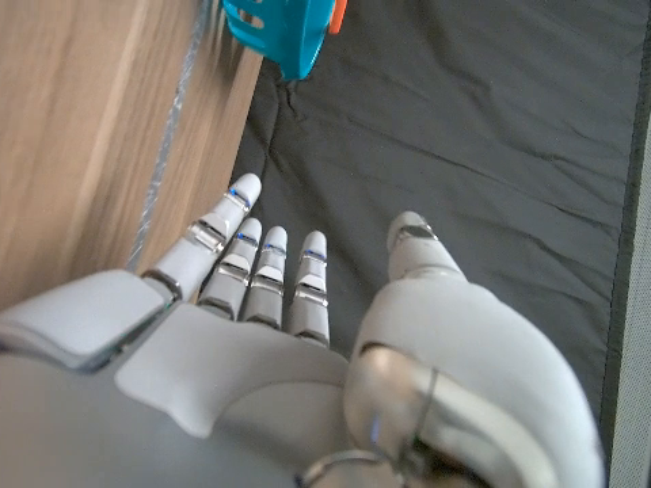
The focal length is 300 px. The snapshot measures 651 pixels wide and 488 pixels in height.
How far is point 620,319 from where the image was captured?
65.8 cm

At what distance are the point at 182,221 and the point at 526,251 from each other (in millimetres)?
629

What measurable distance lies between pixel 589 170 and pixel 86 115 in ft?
2.851

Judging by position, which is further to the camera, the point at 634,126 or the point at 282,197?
the point at 634,126

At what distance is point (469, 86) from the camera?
0.657 metres

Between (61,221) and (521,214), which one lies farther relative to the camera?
(521,214)

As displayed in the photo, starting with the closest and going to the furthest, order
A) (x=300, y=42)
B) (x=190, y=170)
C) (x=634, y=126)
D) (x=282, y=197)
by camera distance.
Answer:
(x=300, y=42)
(x=190, y=170)
(x=282, y=197)
(x=634, y=126)

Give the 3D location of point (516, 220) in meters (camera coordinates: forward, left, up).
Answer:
(0.642, -0.366, 0.041)

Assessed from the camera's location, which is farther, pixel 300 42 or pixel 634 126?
pixel 634 126

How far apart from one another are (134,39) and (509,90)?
714 mm

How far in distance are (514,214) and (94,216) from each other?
694 millimetres

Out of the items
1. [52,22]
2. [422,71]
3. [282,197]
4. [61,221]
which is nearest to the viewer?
[52,22]

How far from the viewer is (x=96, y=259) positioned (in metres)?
0.189

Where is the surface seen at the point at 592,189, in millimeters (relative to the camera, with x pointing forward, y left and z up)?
(697, -540, 102)

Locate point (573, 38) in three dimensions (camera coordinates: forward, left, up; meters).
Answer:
(0.728, -0.519, 0.403)

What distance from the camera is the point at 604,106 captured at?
722mm

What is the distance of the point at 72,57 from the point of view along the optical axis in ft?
0.441

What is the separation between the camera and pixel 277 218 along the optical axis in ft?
1.744

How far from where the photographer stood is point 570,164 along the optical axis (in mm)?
693

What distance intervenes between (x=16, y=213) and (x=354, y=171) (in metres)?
0.505

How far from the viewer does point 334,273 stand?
54.2 cm

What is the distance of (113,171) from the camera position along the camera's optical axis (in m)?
0.186

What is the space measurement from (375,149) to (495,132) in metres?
0.256
